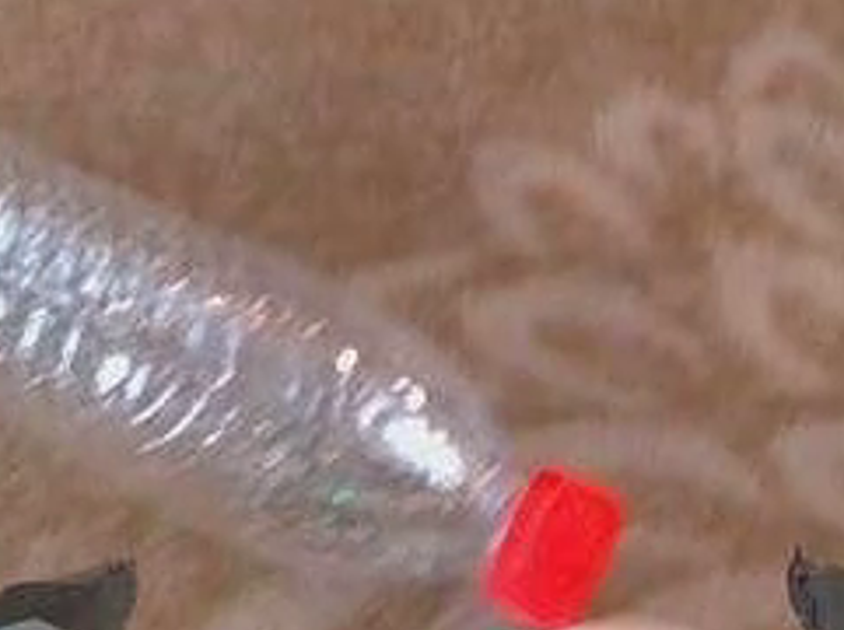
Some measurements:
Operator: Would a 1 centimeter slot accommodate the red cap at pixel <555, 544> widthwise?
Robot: No.
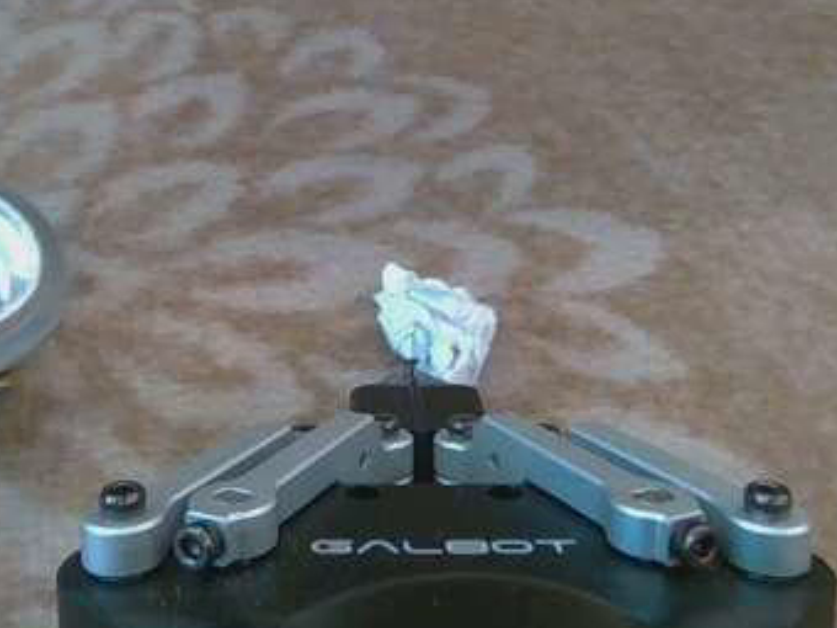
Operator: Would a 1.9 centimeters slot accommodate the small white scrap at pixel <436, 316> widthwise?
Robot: No.
